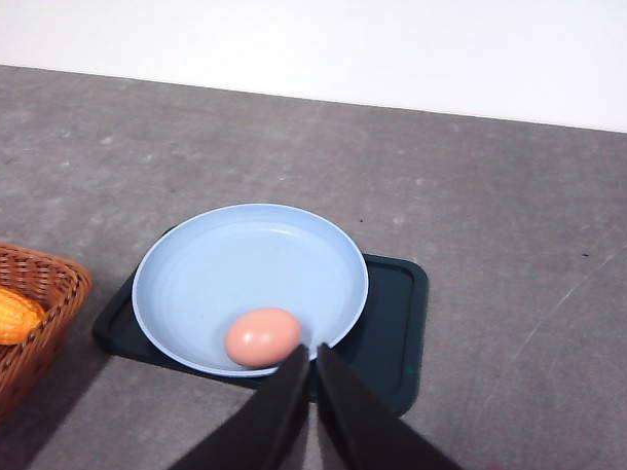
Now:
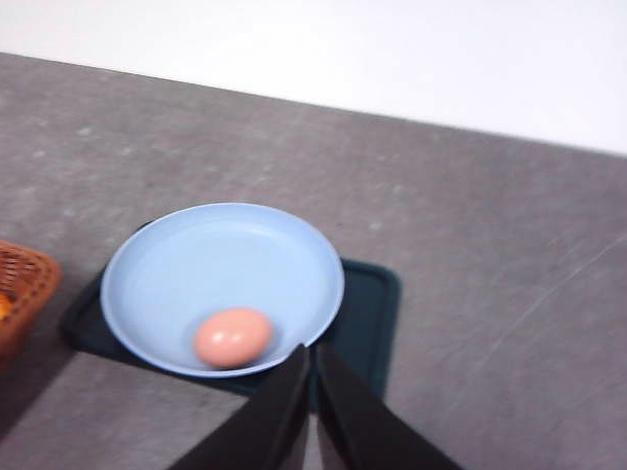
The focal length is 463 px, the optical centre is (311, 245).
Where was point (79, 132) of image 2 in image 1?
[102, 141]
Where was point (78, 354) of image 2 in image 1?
[112, 358]
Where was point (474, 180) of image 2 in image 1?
[498, 169]
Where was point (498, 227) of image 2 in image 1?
[525, 216]
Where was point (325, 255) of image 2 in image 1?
[348, 253]
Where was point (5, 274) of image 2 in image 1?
[39, 283]
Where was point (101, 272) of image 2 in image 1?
[131, 277]
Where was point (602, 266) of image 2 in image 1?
out of view
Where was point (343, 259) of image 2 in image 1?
[367, 256]
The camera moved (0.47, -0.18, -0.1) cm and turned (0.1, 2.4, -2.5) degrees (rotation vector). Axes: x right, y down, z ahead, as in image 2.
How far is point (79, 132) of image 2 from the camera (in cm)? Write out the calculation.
Match in image 1: (102, 141)
Lens distortion: small
Corrected for the turn = (102, 141) rotated by (-0.1, -2.4, 2.5) degrees = (83, 130)
Shift in x = 83 - 79 = 4 px, too small to triangulate
Depth by eye: about 63.0 cm
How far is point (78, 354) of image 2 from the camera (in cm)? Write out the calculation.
Match in image 1: (112, 358)
Lens distortion: small
Corrected for the turn = (112, 358) rotated by (-0.1, -2.4, 2.5) degrees = (84, 352)
Shift in x = 84 - 78 = 6 px, too small to triangulate
Depth by eye: about 37.0 cm
